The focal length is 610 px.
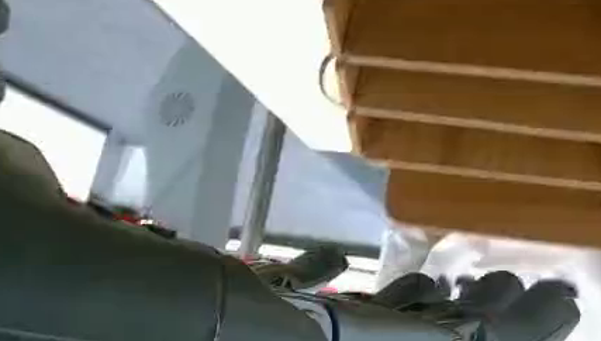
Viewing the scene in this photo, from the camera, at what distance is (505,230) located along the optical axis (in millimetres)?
256

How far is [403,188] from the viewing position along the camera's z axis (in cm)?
27.3

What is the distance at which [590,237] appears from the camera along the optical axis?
0.24 metres

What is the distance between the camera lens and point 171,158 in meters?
1.64

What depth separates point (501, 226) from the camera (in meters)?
0.26

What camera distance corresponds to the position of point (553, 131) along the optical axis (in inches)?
7.99

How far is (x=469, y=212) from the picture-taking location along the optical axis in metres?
0.26

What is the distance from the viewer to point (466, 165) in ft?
0.78

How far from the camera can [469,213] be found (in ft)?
0.86
